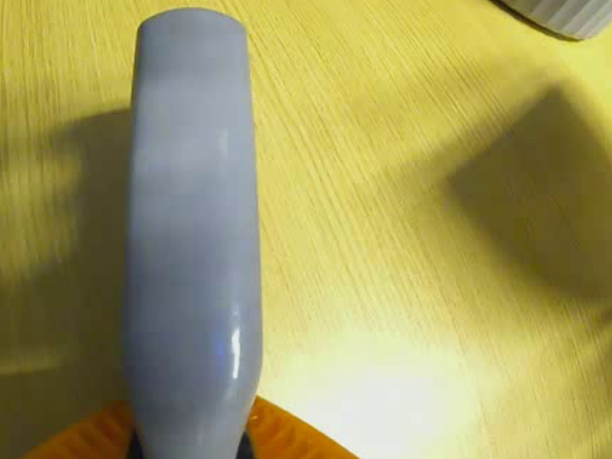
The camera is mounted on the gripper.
- Range to pixel column 371, row 55 (cm)? A rough figure will do. Tell me briefly.
- Approximately 23 cm.
- what is distance of the broom at column 193, row 226 to the camera
(in cm) A rough figure will do. Tell me briefly.
- Depth: 11 cm.
- Determine whether pixel column 452, row 203 is located at a distance greater than 9 cm from the camera.
- Yes.
- Which of pixel column 166, row 130 or pixel column 555, row 192 is the shorter distance from the camera? Tell me briefly.
- Pixel column 166, row 130 is closest.
- Less than 60 cm between the lens and pixel column 383, row 29?
- Yes.
- So how far away from us is pixel column 2, row 455 in this picture (cm)? A rough figure will do. Tell me briefly.
- 13 cm, roughly.
